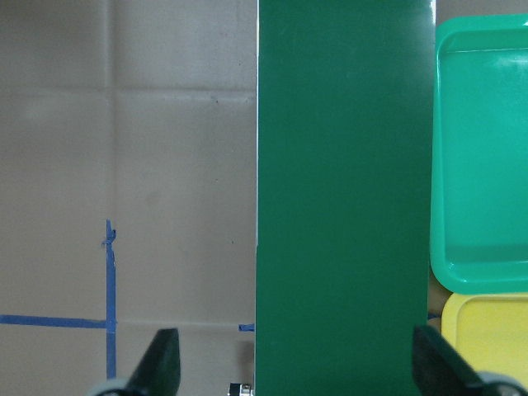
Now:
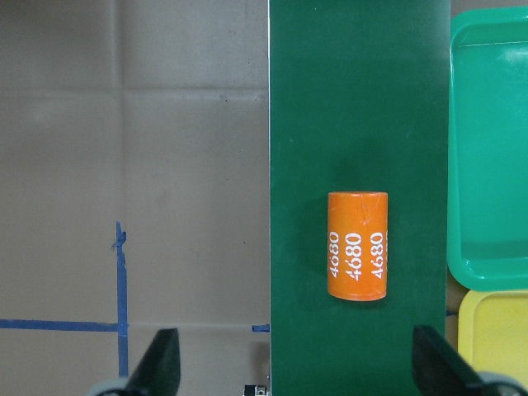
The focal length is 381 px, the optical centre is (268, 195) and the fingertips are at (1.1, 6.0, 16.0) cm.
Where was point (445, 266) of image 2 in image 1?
[428, 270]
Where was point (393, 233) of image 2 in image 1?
[377, 237]
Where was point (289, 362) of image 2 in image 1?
[273, 361]
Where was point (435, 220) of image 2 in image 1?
[418, 224]
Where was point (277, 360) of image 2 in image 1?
[261, 359]
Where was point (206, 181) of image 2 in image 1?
[196, 181]
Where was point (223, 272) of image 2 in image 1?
[211, 271]
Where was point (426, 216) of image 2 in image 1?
[410, 220]
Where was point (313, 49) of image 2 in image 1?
[302, 56]
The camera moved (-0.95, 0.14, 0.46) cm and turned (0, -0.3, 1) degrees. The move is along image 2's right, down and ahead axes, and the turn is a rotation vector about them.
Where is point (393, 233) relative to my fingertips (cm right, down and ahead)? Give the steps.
In image 1: (377, 237)
Lens distortion: small
Corrected for the turn = (377, 237) rotated by (0, 0.3, -1) degrees = (380, 235)
Parallax in x = 380 − 393 = -13 px
Pixels from centre = 380 − 268 = 112 px
Depth = (focal length × move right − pixels from centre × move ahead) / parallax = (381 × (-0.95) − 112 × 0.46) / (-13) = (-361.95 − 51.52) / (-13) = -413.47 / (-13) = 31.8 cm
Right of the camera = (x − centre x) × depth / focal length = (393 − 268) × 31.8 / 381 = 10.4 cm
Down from the camera = (y − centre y) × depth / focal length = (233 − 195) × 31.8 / 381 = 3.2 cm
Offset = (right, down, depth) − fingertips = (10.4, 3.2, 31.8) − (1.1, 6.0, 16.0) = (9.3, -2.8, 15.8) cm
Is that point where the fingertips would close? no
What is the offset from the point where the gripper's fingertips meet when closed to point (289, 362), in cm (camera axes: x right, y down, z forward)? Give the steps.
In image 1: (273, 361)
Lens distortion: small
Corrected for the turn = (273, 361) rotated by (0, 0.3, -1) degrees = (278, 361)
Parallax in x = 278 − 289 = -11 px
Pixels from centre = 278 − 268 = 10 px
Depth = (focal length × move right − pixels from centre × move ahead) / parallax = (381 × (-0.95) − 10 × 0.46) / (-11) = (-361.95 − 4.6) / (-11) = -366.55 / (-11) = 33.3 cm
Right of the camera = (x − centre x) × depth / focal length = (289 − 268) × 33.3 / 381 = 1.8 cm
Down from the camera = (y − centre y) × depth / focal length = (362 − 195) × 33.3 / 381 = 14.6 cm
Offset = (right, down, depth) − fingertips = (1.8, 14.6, 33.3) − (1.1, 6.0, 16.0) = (0.7, 8.6, 17.3) cm
Is that point where the fingertips would close? no
